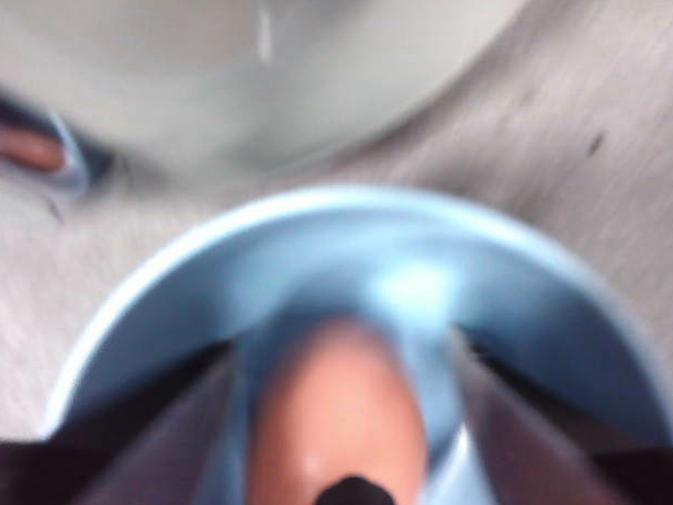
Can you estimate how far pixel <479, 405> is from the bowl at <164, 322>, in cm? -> Roughly 7.4 cm.
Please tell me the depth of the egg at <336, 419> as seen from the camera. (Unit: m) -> About 0.105 m from the camera.
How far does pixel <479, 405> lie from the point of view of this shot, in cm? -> Pixel <479, 405> sits about 11.6 cm away.
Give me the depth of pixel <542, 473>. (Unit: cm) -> About 8.9 cm from the camera.
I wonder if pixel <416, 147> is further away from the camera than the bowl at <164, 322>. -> Yes
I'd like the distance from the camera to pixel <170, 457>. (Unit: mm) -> Pixel <170, 457> sits about 95 mm away.
